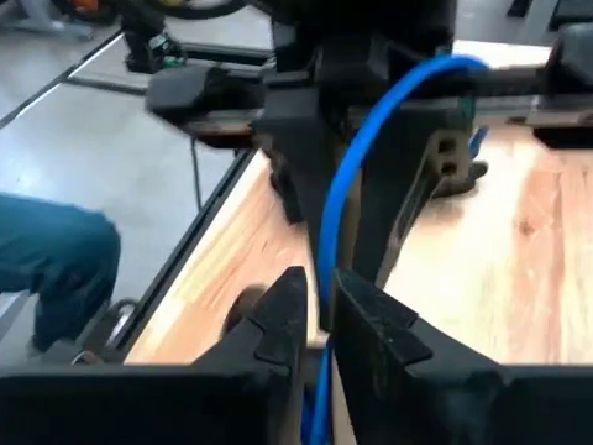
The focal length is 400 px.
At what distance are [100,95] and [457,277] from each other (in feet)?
7.269

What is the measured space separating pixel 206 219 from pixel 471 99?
31.9 cm

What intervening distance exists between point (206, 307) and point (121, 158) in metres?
1.575

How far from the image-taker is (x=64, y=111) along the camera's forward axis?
200.8cm

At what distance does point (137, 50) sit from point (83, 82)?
1.960 m

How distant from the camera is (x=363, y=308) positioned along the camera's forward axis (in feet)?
0.262

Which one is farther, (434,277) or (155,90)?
(434,277)

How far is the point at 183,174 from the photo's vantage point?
1.603 m

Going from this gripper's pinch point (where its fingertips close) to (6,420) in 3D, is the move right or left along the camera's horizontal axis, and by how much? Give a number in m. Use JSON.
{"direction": "left", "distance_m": 0.031}

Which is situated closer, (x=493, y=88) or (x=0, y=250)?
(x=493, y=88)

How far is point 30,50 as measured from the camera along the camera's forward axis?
253.0 cm

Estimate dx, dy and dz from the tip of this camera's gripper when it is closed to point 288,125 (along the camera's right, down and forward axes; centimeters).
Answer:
(-0.9, -5.1, 2.8)

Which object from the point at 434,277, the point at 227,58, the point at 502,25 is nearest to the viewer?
the point at 434,277

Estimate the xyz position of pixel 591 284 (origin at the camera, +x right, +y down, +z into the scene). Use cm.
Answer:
(23.6, 5.0, 32.8)

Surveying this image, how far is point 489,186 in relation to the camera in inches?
15.99

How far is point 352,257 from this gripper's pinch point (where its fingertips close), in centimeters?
3.2

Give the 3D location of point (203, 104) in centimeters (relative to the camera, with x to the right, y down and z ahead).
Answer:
(-3.7, -4.7, 15.6)

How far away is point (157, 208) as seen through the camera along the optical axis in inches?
58.94

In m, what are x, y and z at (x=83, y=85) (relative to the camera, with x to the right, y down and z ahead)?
(-1.191, -0.762, 2.158)

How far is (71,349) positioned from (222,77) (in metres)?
0.224

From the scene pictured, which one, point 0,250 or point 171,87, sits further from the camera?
point 0,250

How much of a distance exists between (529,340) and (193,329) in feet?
0.856

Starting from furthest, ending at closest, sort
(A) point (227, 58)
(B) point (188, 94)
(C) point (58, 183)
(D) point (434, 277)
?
(C) point (58, 183)
(A) point (227, 58)
(D) point (434, 277)
(B) point (188, 94)

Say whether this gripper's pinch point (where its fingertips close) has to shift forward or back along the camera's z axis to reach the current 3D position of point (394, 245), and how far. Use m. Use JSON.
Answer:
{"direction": "forward", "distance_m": 0.032}

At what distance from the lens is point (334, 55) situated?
0.133m

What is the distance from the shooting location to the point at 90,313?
768 millimetres

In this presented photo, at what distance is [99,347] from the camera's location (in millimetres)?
295
